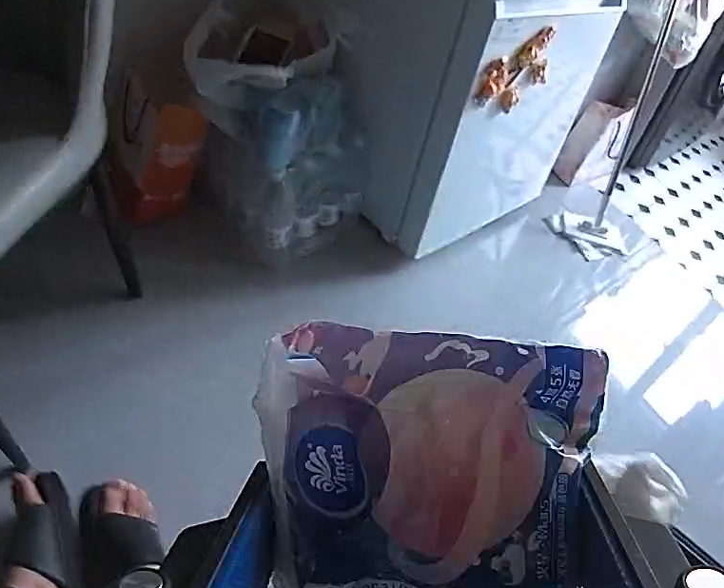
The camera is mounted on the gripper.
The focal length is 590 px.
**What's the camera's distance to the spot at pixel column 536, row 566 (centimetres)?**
9.6 centimetres.

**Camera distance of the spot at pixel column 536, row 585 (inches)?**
3.8 inches.

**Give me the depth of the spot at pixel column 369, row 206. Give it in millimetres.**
1194 millimetres.

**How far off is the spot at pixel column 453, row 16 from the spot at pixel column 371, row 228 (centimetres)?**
50.5 centimetres.

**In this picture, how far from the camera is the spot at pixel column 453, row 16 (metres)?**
0.827 metres.

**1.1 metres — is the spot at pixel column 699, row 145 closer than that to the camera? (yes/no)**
No.

